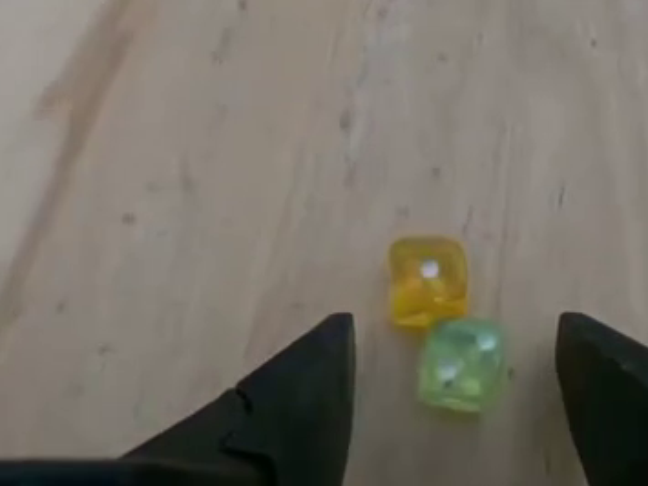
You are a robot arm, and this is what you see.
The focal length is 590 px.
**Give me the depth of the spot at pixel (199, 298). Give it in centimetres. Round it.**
The depth is 12 cm.

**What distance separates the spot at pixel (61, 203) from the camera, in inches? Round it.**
Maybe 5 in.

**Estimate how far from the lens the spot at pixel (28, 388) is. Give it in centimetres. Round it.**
Its depth is about 11 cm.

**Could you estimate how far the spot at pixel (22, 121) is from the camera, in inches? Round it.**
Approximately 5 in.

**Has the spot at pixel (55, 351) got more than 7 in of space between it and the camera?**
Nope.

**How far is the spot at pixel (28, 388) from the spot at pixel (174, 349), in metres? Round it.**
~0.03 m

